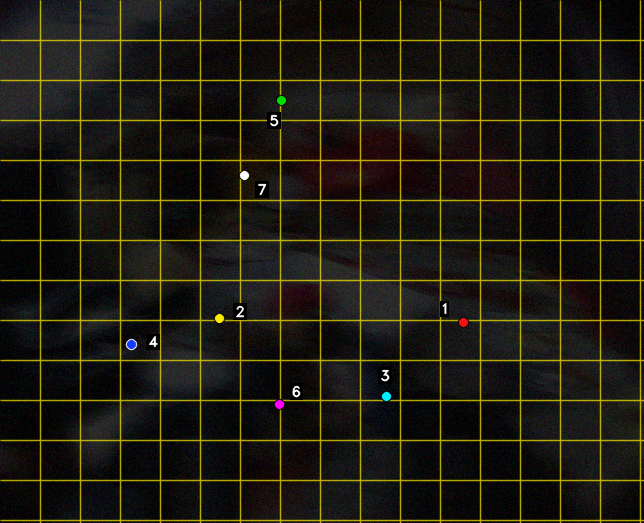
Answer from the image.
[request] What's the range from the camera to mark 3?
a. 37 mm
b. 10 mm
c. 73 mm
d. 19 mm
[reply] c. 73 mm
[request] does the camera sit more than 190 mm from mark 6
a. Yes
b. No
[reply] b. No
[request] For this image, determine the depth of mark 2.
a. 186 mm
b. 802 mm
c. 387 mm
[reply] a. 186 mm
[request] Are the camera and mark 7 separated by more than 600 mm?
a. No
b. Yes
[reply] b. Yes
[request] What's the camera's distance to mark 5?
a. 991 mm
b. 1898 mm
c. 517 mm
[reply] a. 991 mm
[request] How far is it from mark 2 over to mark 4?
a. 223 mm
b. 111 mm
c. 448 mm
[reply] b. 111 mm
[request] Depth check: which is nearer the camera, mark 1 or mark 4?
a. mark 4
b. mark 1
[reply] a. mark 4
